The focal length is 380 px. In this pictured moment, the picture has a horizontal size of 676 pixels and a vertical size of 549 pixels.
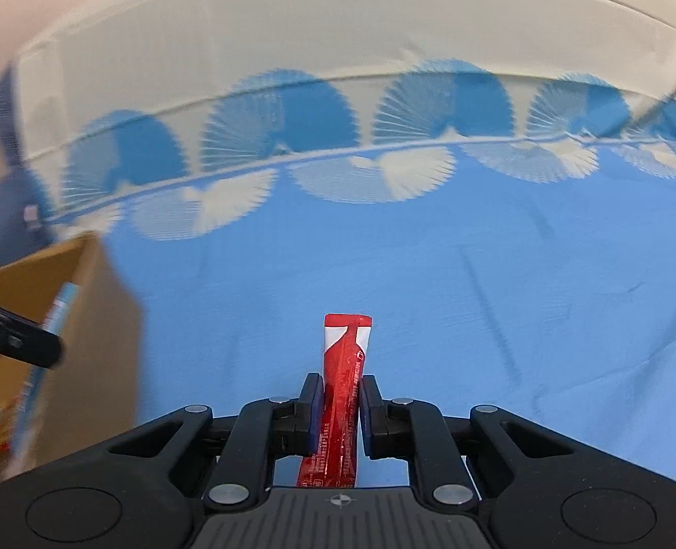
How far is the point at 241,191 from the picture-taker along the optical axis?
2.014 feet

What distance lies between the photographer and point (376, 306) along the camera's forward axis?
401 millimetres

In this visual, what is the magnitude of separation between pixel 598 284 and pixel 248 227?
1.554ft

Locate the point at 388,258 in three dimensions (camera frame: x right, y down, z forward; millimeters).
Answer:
(60, -19, 454)

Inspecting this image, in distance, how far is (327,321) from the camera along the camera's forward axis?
0.575ft

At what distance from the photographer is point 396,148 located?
64.7 centimetres

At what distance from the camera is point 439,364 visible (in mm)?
338

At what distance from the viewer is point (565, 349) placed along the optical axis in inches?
12.66

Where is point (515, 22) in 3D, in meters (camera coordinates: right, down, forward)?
(0.323, -0.471, 0.532)

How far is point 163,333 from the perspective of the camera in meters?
0.415

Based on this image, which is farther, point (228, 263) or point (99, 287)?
point (228, 263)

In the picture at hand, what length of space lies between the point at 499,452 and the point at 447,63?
674 millimetres

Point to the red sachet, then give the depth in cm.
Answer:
[343,386], 14.4 cm

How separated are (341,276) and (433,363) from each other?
15.5 centimetres

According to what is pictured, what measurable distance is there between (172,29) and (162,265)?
40.6cm

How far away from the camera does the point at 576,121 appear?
24.54 inches

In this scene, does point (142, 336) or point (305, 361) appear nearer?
point (305, 361)

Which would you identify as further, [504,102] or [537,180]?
[504,102]
